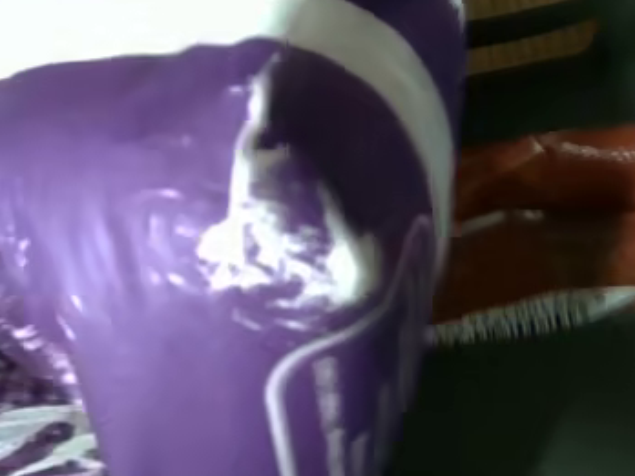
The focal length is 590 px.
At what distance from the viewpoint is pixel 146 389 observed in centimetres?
5.1

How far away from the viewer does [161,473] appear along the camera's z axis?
0.06 meters

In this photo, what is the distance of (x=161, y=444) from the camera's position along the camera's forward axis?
5.3 centimetres

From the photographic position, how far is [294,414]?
0.174 feet

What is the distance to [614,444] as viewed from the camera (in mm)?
134

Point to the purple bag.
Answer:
(156, 252)

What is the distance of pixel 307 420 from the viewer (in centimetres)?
5.4
